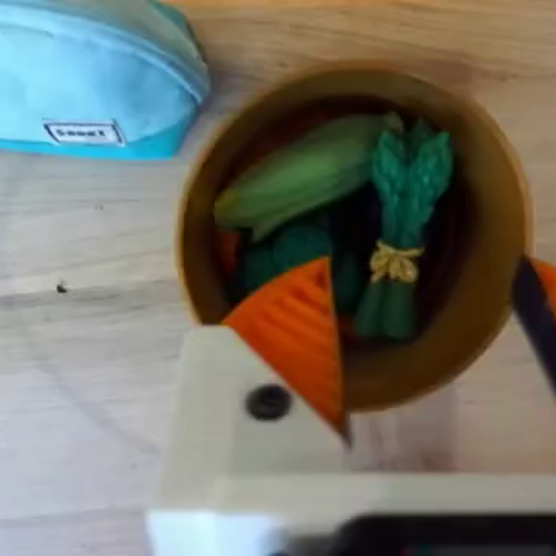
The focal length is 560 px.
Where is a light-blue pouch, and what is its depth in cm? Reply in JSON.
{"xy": [39, 76], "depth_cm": 23.6}
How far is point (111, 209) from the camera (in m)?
0.314
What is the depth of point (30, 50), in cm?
22.6
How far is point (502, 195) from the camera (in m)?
0.236
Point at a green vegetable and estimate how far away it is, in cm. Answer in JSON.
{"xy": [314, 170], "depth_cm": 24.7}
